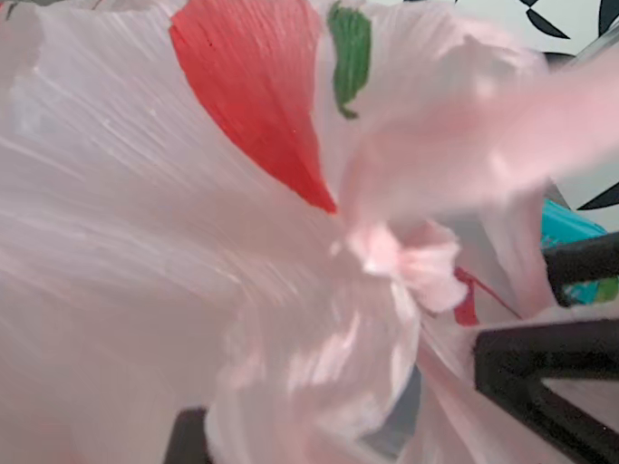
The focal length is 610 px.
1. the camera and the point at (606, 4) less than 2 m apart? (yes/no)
yes
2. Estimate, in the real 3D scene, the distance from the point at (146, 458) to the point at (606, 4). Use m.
0.882
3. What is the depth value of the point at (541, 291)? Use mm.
190
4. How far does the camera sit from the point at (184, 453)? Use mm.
87
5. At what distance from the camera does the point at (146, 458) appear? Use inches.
6.4
